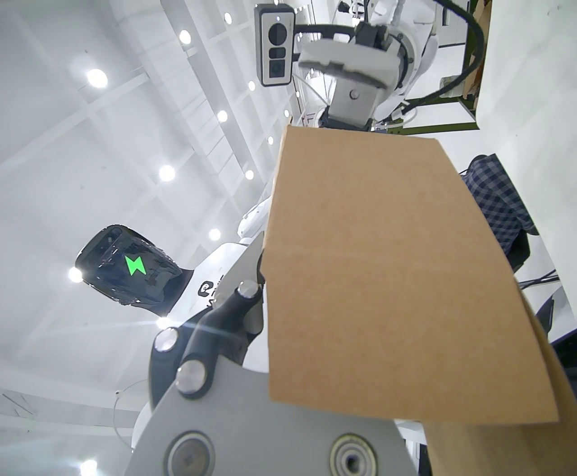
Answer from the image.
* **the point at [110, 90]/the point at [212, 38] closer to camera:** The point at [110, 90].
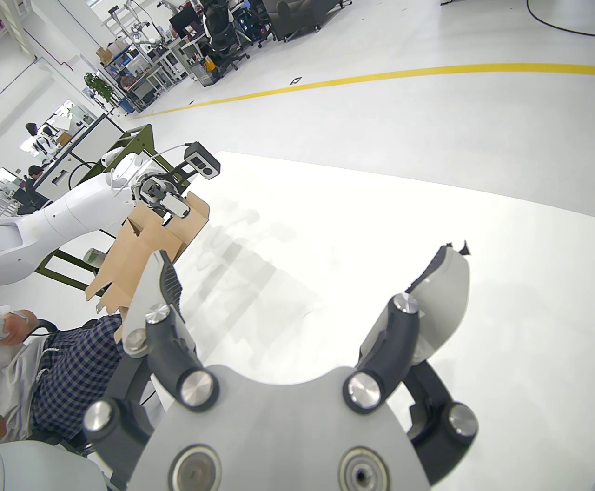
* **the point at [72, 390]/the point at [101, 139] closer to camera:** The point at [72, 390].
